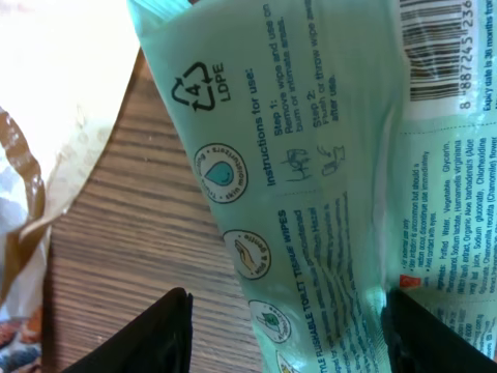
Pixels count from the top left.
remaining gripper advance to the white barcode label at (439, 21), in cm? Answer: 0.6
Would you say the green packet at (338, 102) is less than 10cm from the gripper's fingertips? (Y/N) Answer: Y.
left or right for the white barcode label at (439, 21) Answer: right
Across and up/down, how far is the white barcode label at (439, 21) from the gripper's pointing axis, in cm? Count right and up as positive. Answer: [3.0, 7.3]
